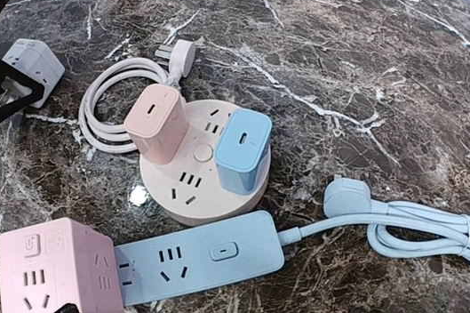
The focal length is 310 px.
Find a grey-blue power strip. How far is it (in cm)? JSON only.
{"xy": [232, 251], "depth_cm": 19.7}
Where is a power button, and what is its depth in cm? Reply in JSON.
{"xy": [30, 240], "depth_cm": 15.1}
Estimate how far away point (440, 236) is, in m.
0.203
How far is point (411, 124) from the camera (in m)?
0.251
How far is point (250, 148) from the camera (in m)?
0.178
